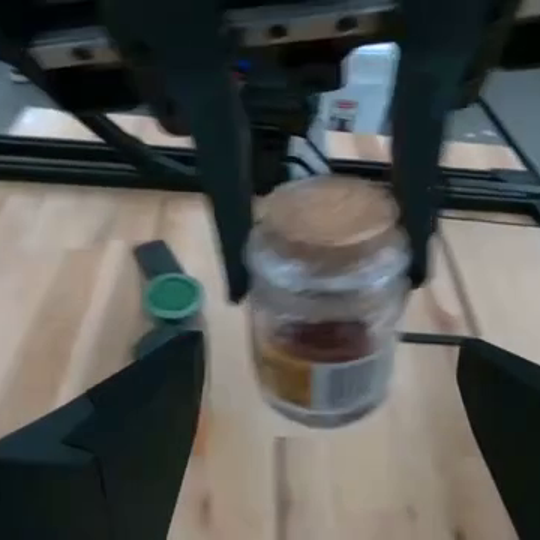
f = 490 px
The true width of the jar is 4.0 centimetres.
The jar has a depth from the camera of 10.9 centimetres.
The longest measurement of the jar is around 6.6 centimetres.
